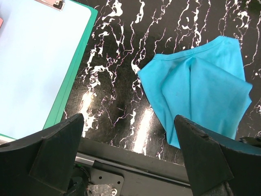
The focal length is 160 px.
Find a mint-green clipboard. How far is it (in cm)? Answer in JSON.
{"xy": [36, 69], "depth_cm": 32.9}
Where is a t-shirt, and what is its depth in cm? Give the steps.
Position in the image: (200, 92)
Endpoints: (153, 109), (246, 82)
Apparent size = √((246 - 153)² + (109 - 82)²) = 97 px
Actual size ≈ 17.6 cm
Depth = focal length × actual size / apparent size = 160 × 17.6 / 97 = 29.0 cm
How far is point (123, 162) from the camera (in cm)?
35.1
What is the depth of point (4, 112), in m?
0.32
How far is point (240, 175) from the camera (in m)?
0.06
